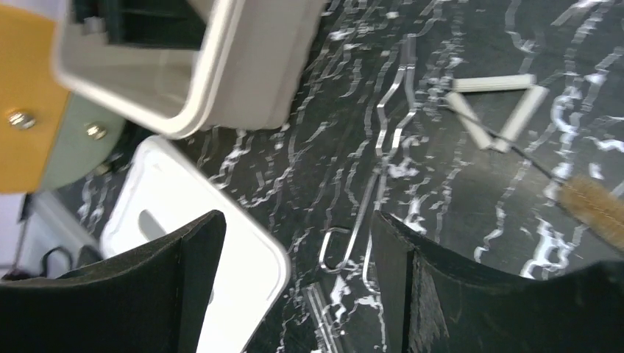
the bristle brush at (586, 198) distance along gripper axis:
5.2 cm
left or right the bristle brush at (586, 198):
right
